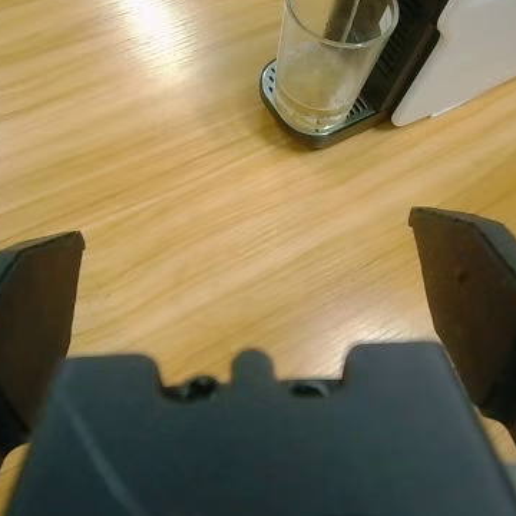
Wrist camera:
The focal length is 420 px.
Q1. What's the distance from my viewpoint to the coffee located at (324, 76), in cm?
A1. 28 centimeters

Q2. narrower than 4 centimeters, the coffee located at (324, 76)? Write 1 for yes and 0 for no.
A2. 0

